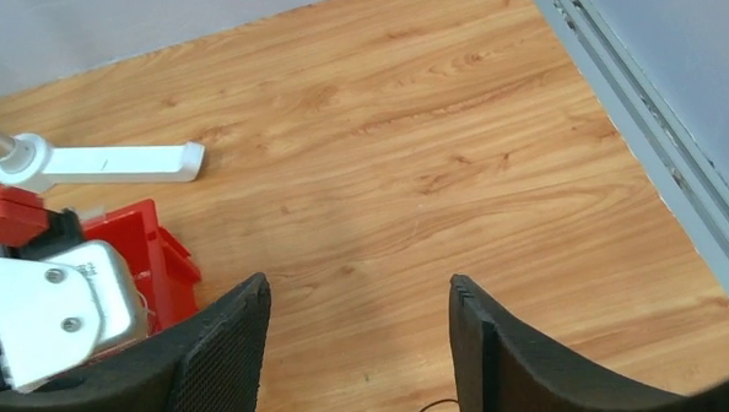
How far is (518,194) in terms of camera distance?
440 mm

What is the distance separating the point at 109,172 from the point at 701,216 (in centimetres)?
52.4

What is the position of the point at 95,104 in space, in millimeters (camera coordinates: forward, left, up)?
(575, 288, 108)

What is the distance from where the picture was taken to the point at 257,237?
45.9 cm

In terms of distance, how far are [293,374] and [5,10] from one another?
458 mm

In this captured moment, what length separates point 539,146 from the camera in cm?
46.1

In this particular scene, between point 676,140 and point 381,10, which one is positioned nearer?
point 676,140

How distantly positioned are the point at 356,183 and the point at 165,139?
20.8cm

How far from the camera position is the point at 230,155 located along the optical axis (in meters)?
0.51

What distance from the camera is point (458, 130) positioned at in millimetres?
483

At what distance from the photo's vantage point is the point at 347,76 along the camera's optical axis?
0.54 meters

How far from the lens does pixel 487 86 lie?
50.4cm

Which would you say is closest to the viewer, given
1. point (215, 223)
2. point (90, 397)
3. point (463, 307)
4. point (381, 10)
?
point (90, 397)

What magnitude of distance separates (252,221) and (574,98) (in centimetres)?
31.4

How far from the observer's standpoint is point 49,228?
0.670 feet

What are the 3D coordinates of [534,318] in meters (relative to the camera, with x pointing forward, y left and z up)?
(0.385, -0.126, -0.083)

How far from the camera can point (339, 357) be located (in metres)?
0.39

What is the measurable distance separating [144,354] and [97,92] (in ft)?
1.89

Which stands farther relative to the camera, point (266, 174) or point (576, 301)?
point (266, 174)

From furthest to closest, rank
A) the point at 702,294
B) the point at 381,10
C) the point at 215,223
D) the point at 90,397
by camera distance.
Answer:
the point at 381,10
the point at 215,223
the point at 702,294
the point at 90,397

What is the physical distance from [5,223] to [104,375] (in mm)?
146

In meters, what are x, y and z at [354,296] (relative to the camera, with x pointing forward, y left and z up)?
(0.416, 0.008, -0.071)

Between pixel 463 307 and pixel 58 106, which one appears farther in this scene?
pixel 58 106
